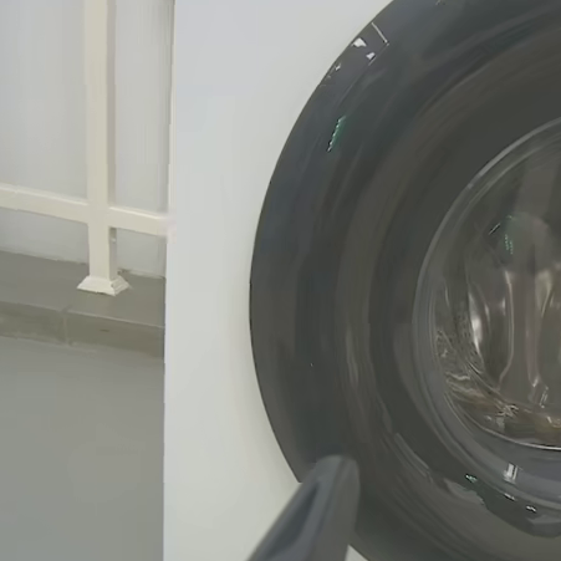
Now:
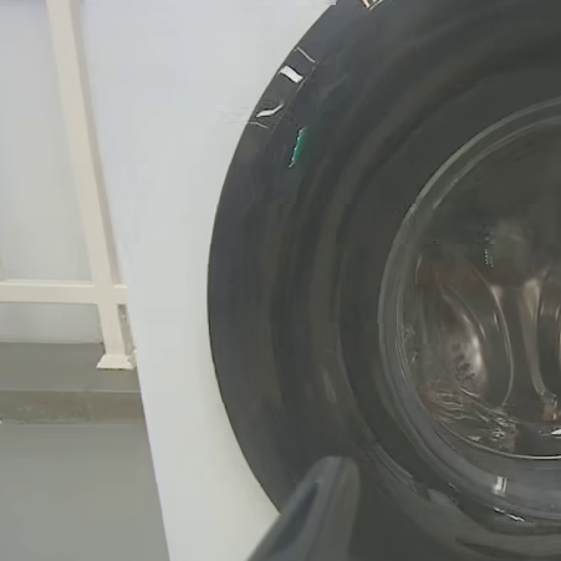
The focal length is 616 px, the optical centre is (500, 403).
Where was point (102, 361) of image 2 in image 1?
[84, 282]
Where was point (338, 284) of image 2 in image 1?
[383, 245]
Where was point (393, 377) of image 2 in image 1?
[417, 346]
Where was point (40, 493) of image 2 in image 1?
[5, 408]
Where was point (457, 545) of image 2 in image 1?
[451, 519]
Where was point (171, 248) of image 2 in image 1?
[221, 181]
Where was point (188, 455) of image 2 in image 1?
[200, 392]
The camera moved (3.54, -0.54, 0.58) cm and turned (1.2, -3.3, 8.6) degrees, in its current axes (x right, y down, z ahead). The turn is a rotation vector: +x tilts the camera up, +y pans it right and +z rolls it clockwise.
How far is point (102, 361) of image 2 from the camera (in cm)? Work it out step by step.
Same point in image 1: (84, 282)
Lens distortion: too large to triangulate
Depth by eye ≈ 127.2 cm
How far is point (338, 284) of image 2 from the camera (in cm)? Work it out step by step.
Same point in image 1: (383, 245)
Lens distortion: small
Without the rotation = (383, 245) rotated by (-1.2, 3.3, -8.6) degrees = (399, 276)
Disparity in x = 399 - 338 = 61 px
Pixels from centre = 399 - 500 = -101 px
Depth = (focal length * move right - pixels from centre * move ahead) / disparity = (616 * 3.54 - (-101) * 0.58) / 61 = (2180.64 - (-58.58)) / 61 = 2239.22 / 61 = 36.7 cm
